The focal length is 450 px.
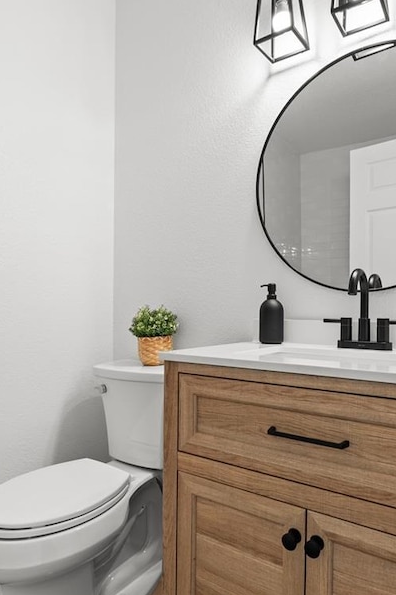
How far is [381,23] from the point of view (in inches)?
52.6

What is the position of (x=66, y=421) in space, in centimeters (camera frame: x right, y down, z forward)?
(-54, 52, 189)

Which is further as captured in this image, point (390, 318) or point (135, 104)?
point (135, 104)

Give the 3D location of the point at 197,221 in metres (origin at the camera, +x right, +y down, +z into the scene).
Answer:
(0.00, -0.30, 1.80)

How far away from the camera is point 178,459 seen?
1.08 m

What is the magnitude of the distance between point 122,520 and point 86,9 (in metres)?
2.05

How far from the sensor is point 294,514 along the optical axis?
2.82 feet

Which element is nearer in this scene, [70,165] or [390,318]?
[390,318]

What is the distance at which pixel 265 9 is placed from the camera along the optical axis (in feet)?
5.32

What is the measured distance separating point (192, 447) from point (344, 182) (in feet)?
3.03

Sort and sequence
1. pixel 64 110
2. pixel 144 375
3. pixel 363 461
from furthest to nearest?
pixel 64 110, pixel 144 375, pixel 363 461

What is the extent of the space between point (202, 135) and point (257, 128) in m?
0.26

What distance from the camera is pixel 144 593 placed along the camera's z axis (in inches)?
60.2

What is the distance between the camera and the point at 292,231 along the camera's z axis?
4.92 ft

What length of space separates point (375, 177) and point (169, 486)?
3.45ft

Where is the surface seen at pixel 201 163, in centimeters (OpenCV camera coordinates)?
(2, -52, 179)

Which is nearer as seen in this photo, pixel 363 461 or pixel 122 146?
pixel 363 461

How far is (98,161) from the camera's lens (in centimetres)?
208

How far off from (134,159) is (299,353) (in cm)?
125

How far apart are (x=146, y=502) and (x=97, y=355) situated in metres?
0.68

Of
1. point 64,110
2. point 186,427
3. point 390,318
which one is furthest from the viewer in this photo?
point 64,110

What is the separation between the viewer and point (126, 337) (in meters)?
2.06

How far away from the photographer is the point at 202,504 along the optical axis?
1022 millimetres
